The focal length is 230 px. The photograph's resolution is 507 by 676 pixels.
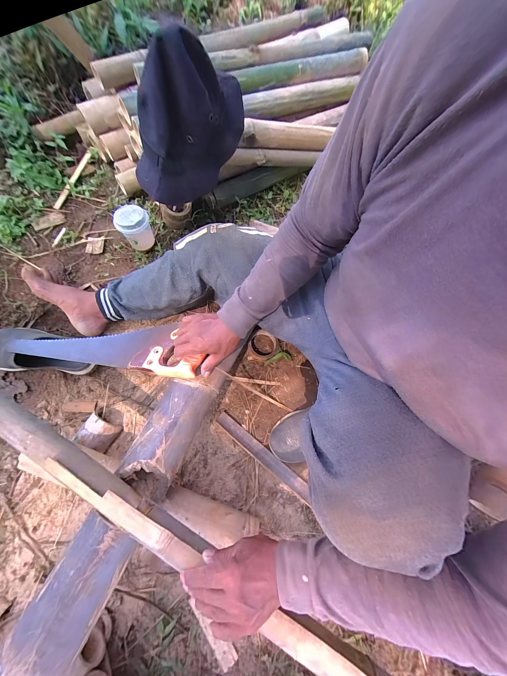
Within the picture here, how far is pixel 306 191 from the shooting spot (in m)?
0.315

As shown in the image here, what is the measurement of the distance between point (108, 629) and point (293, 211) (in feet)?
2.817

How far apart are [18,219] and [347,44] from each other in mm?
1200

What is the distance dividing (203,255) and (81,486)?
17.19 inches

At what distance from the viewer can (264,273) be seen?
0.392 metres

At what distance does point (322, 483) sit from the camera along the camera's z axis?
0.756 ft

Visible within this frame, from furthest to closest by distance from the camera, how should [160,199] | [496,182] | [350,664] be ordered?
[160,199] → [350,664] → [496,182]

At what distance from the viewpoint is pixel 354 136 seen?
0.649ft

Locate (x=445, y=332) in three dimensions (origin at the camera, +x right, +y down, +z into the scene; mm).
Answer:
(154, -4, 185)

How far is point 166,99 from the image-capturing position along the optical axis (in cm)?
38.7

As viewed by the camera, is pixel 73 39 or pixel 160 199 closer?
pixel 160 199

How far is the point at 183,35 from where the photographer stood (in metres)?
0.356

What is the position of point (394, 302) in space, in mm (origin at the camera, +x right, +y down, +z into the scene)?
(134, -34, 222)

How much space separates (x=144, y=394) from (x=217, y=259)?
1.275 ft

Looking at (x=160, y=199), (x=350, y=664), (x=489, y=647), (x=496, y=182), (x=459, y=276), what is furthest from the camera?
(x=160, y=199)

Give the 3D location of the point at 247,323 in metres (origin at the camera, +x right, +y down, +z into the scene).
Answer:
(-0.011, -0.026, 0.416)

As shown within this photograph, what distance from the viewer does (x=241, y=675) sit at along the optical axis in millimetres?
454

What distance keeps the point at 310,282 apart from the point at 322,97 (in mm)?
784

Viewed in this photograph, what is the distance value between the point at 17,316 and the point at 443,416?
91.4 cm

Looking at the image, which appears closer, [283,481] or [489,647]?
[489,647]

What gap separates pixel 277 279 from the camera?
387 mm

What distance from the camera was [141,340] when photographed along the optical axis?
0.493 meters

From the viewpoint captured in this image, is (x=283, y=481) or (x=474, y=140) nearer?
(x=474, y=140)
